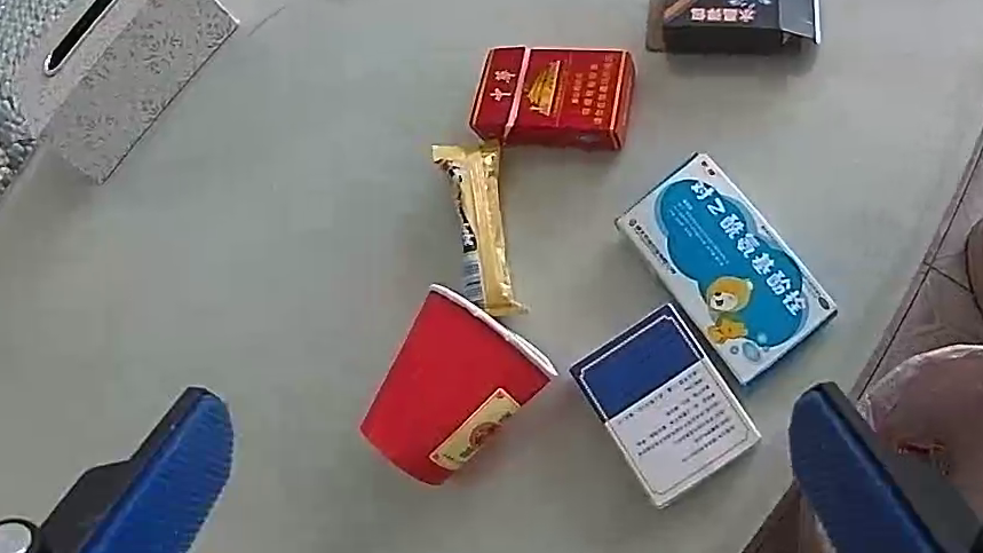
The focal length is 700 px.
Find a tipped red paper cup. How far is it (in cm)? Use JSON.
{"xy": [452, 402], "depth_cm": 32.3}
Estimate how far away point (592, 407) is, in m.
0.33
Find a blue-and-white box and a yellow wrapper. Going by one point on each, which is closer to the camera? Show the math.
Blue-and-white box: at (665, 402), depth ≈ 32.3 cm
Yellow wrapper: at (483, 227), depth ≈ 38.3 cm
Depths: 32.3 < 38.3
Closer to the camera: blue-and-white box
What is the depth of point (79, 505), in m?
0.07
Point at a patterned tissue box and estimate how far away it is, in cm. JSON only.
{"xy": [121, 60], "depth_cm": 49.2}
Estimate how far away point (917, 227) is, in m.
0.34
